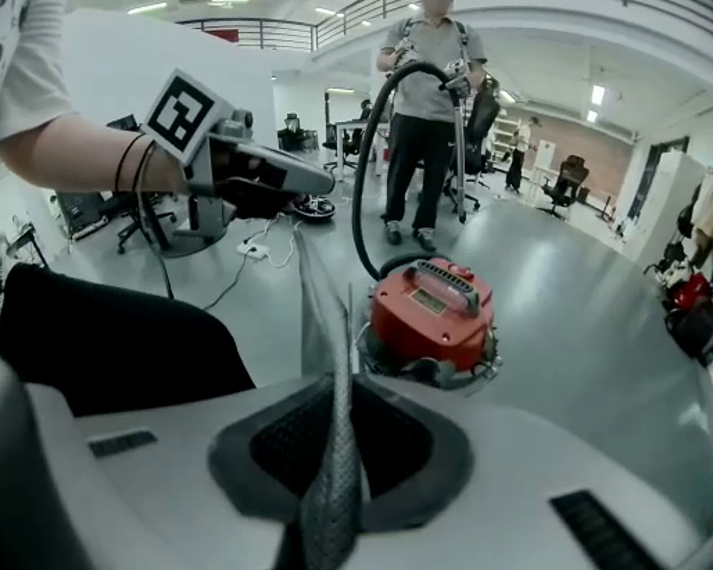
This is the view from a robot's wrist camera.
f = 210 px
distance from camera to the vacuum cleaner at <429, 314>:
33.4 cm
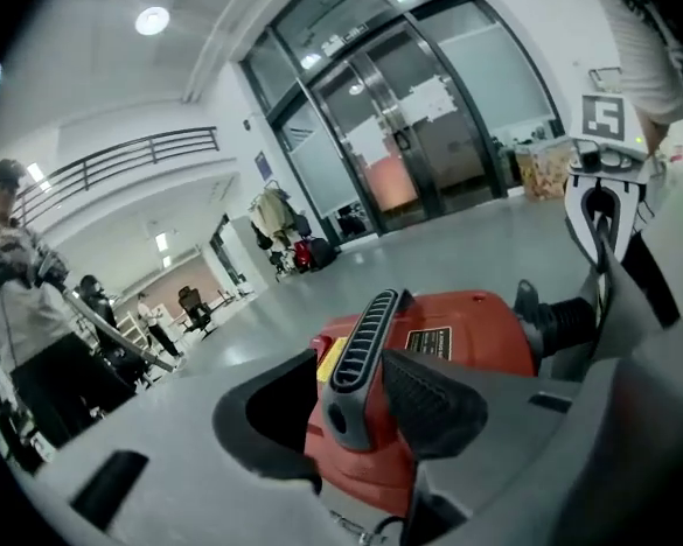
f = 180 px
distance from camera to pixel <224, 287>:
736.3 cm
